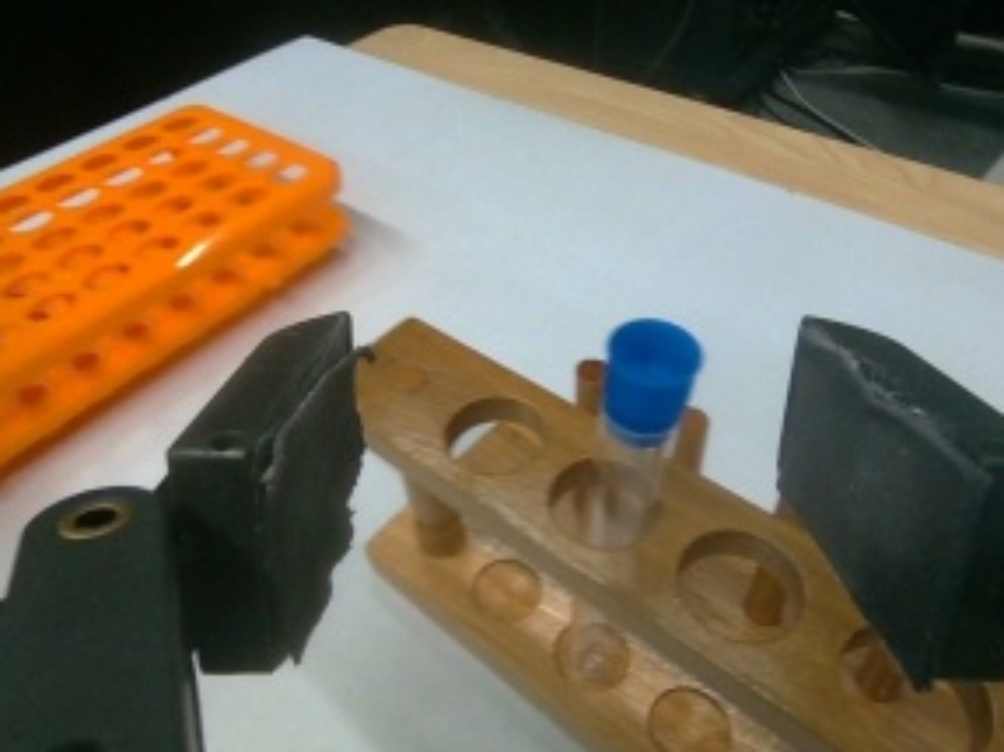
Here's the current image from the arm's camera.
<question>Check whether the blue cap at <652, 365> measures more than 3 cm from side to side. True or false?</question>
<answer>false</answer>
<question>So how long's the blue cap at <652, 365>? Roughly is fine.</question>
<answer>around 2 cm</answer>
